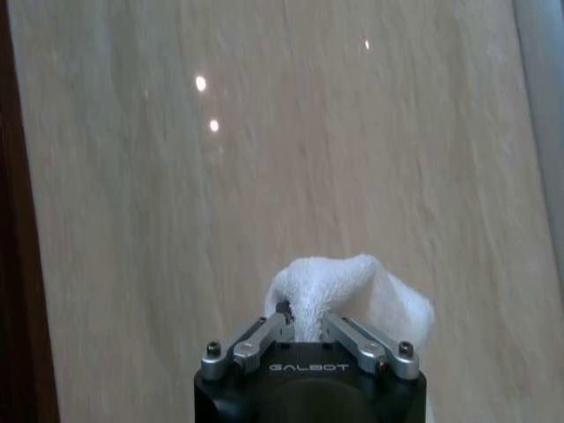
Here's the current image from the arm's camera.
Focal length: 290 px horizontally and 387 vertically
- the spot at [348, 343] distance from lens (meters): 0.147
